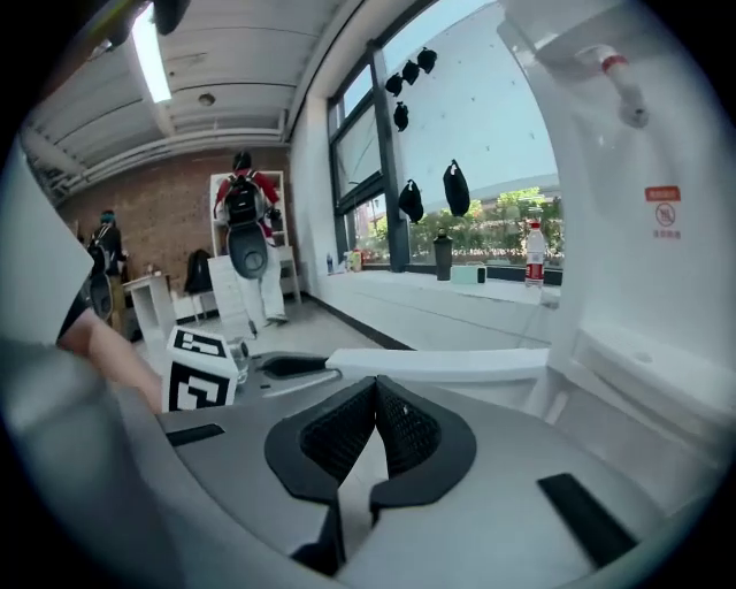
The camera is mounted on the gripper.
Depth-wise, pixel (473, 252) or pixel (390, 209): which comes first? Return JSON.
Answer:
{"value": "pixel (473, 252)"}
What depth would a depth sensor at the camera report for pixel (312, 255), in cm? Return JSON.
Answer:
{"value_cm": 184.4}
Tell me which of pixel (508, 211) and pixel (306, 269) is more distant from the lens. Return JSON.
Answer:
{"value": "pixel (306, 269)"}
